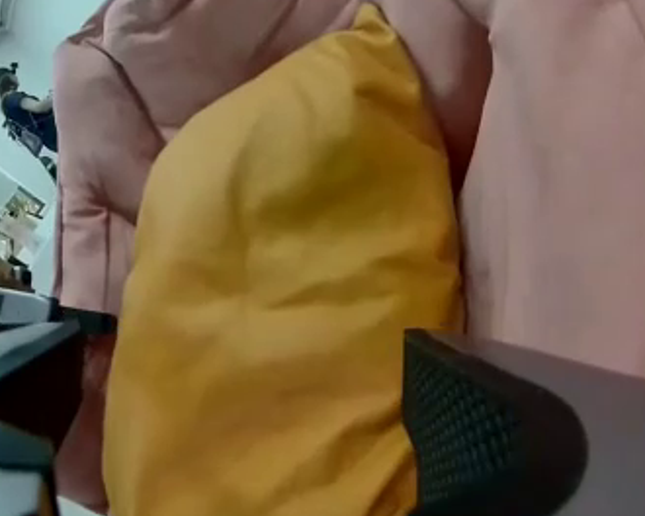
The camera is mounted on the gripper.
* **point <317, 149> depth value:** 175 mm.
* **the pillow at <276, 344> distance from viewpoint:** 155 mm.
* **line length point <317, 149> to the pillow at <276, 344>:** 115 mm.
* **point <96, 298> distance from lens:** 314 mm.
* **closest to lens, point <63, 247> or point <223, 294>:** Point <223, 294>.
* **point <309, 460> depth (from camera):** 138 mm.
